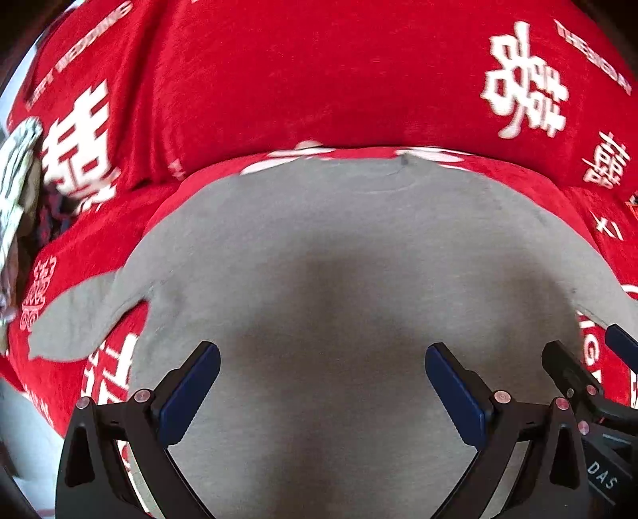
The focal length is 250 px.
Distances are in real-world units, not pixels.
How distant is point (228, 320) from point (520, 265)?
0.269m

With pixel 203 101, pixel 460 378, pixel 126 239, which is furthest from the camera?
pixel 126 239

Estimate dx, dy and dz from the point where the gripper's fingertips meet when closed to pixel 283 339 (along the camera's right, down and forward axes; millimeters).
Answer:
(-27, 14, 42)

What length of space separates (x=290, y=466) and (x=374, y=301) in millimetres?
135

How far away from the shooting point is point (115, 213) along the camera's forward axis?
33.1cm

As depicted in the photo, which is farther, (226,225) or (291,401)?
(226,225)

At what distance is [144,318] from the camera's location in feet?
0.659

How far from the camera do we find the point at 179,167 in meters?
0.364

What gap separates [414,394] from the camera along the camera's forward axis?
14.1 cm

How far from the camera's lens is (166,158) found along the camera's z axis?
344mm

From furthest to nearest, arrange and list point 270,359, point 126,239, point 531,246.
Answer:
point 126,239 → point 531,246 → point 270,359

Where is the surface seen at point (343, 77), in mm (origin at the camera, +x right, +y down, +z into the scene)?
(27, -237, 230)

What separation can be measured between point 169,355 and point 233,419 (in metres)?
0.079

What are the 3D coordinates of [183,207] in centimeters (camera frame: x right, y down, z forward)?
(-17.9, -8.5, 27.5)

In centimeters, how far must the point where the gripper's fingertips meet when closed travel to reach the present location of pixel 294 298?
6.4

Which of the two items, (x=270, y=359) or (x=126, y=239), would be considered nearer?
(x=270, y=359)

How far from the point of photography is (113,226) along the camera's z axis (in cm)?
31.1

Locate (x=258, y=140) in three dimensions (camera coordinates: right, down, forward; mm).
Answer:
(-94, -196, 320)

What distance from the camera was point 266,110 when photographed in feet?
0.896

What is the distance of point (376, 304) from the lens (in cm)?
18.0

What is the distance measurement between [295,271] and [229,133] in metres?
0.255

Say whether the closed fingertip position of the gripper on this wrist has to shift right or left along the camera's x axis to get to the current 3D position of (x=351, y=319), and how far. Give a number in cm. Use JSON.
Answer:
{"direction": "right", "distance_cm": 2.2}

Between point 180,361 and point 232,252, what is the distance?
11.2 centimetres

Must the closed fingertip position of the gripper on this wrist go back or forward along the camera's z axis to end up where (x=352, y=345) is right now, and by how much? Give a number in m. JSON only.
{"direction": "forward", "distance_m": 0.035}

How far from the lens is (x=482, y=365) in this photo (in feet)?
0.465

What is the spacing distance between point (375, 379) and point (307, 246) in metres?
0.125

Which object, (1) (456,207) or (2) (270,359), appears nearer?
(2) (270,359)
